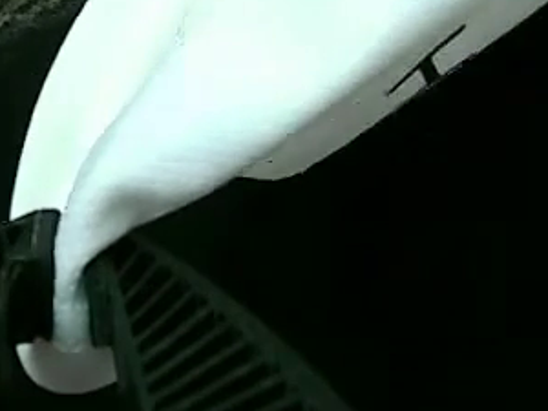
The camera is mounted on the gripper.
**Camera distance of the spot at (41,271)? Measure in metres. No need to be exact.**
0.12 m.

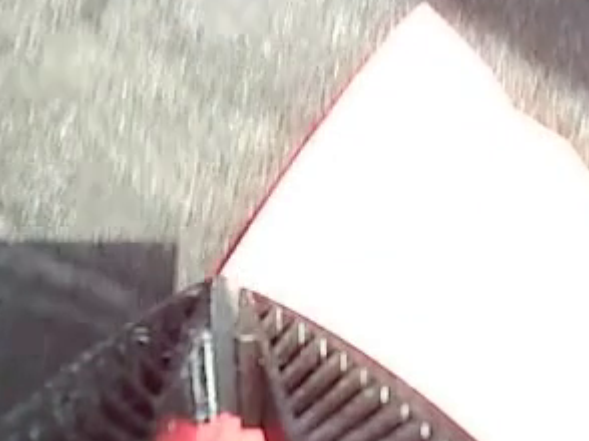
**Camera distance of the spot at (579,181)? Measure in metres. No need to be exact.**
0.20 m.

